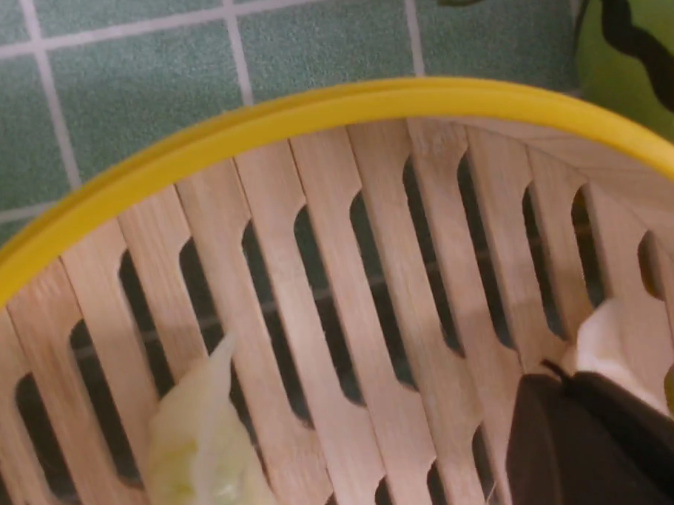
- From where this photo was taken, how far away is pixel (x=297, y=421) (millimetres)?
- Pixel (x=297, y=421) sits about 168 millimeters away.
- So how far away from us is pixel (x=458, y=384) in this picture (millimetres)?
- Estimated at 175 millimeters.
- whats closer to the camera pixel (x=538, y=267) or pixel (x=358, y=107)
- That would be pixel (x=358, y=107).
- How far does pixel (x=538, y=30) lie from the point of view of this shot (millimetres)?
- Looks like 196 millimeters.
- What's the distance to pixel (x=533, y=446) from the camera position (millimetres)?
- 105 millimeters from the camera.
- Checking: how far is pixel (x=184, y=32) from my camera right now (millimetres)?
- 175 millimeters, roughly.
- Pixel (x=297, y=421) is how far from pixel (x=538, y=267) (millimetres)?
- Just about 74 millimeters.
